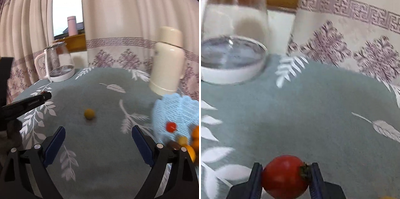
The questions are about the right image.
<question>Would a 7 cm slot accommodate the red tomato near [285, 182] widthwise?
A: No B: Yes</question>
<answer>B</answer>
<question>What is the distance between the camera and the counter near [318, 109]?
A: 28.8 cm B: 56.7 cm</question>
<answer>A</answer>
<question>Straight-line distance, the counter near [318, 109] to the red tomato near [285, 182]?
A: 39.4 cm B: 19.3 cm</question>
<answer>B</answer>
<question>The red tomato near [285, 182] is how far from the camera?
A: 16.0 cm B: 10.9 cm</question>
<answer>B</answer>
